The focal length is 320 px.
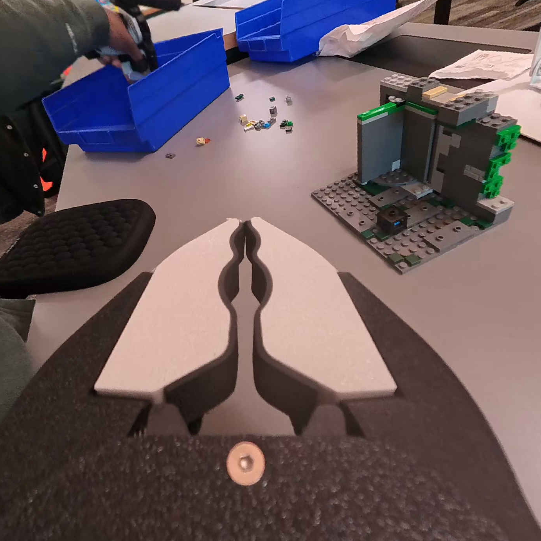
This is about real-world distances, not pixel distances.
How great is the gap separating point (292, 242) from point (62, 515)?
0.284 feet

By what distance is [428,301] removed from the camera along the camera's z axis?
0.726 feet

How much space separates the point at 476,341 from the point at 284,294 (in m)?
0.162

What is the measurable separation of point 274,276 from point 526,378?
6.57 inches

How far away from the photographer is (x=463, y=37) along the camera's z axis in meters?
0.524

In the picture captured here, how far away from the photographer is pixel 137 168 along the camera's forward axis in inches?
17.75

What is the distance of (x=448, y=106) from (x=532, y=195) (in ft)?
0.373

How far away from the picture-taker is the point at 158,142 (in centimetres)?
47.7

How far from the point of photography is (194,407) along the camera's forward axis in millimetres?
72

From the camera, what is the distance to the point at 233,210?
33.2cm

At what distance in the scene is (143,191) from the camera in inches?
15.87

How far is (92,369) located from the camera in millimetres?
67

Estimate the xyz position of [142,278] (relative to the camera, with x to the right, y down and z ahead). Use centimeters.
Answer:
(-3.9, 0.2, 9.2)

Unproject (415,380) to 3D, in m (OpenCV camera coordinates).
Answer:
(0.029, 0.022, 0.071)

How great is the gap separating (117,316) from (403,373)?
0.068 meters

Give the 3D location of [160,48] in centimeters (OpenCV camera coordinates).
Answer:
(-23.8, -47.5, 61.2)

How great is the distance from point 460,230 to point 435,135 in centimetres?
7.7

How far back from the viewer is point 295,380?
70mm
